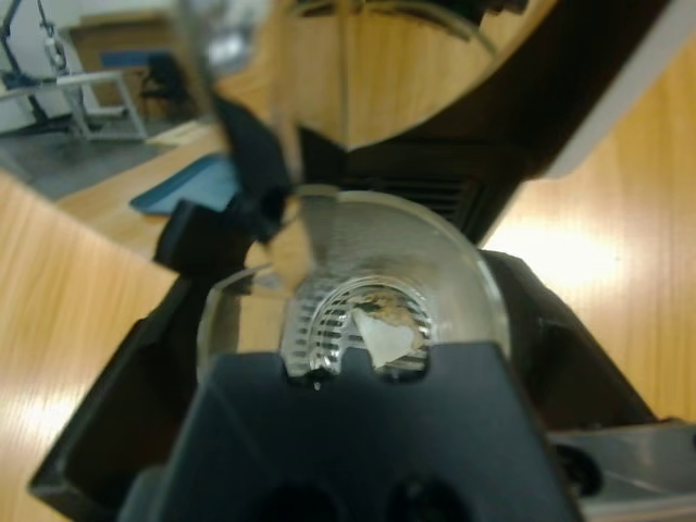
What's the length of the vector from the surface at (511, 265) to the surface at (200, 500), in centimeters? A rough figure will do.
About 9 cm.
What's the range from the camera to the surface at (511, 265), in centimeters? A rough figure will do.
10 cm.
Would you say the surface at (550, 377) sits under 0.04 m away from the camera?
No
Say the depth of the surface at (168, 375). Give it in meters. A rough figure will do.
Around 0.08 m.
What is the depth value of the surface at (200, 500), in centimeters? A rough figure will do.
Close to 4 cm.
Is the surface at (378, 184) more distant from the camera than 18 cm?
No
